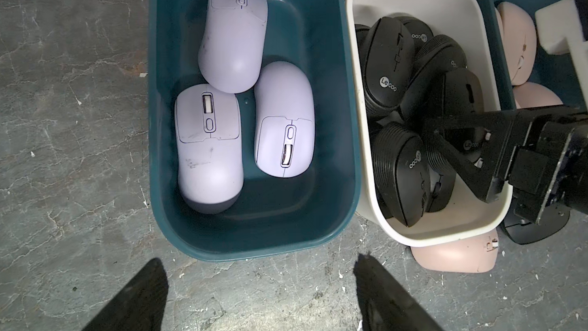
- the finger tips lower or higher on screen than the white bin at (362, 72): lower
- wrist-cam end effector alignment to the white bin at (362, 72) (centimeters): right by 9.4, up by 1.7
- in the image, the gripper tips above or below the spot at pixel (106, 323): above
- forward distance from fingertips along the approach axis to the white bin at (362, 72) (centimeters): 18.2
